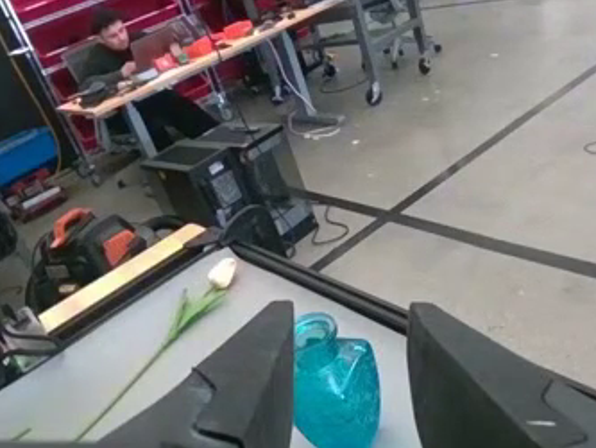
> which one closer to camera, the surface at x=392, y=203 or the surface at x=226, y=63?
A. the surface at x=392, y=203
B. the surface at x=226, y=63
A.
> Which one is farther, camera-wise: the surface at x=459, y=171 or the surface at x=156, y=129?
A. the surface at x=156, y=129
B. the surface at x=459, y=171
A.
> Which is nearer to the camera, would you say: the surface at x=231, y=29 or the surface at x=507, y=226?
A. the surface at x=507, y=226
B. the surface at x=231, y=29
A.
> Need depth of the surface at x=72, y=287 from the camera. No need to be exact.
7 feet
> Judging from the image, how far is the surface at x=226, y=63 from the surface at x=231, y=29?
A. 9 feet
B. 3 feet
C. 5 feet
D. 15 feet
B.
